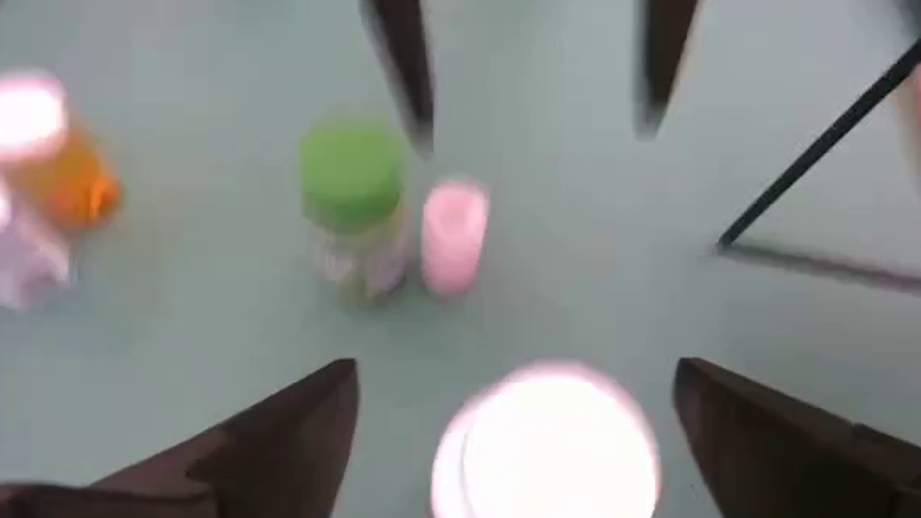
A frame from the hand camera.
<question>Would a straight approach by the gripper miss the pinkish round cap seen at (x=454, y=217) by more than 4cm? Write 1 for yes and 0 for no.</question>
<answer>0</answer>
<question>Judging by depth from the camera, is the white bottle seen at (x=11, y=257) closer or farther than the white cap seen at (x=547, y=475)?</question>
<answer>Farther</answer>
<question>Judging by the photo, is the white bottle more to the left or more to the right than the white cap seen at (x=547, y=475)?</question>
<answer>Left</answer>
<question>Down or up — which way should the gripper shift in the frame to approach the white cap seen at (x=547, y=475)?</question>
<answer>Down</answer>
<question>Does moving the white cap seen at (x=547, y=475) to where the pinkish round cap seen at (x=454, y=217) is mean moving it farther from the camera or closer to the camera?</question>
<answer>Farther</answer>
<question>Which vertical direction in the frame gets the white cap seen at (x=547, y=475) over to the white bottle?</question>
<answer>Up</answer>
